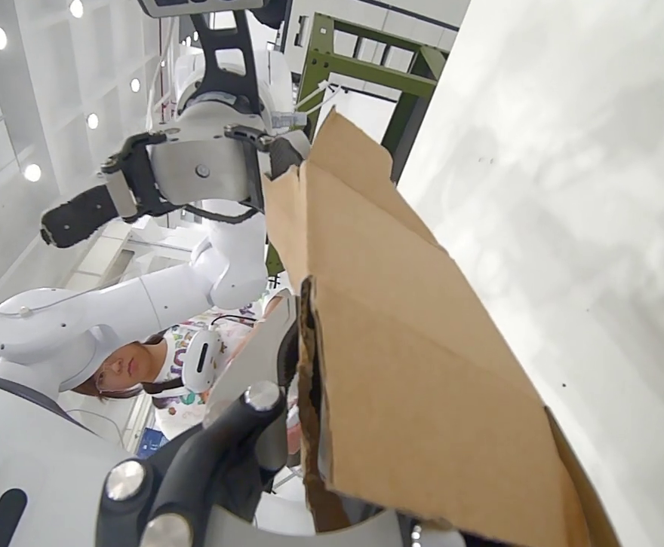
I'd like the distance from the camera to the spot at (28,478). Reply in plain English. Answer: That's 30 cm.
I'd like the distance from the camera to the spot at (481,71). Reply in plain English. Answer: That's 39 cm.
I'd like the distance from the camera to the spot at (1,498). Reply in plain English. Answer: That's 27 cm.
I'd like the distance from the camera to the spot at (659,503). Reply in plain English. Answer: That's 16 cm.
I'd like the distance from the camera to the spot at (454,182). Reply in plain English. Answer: That's 42 cm.
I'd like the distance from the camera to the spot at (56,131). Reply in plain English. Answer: That's 444 cm.
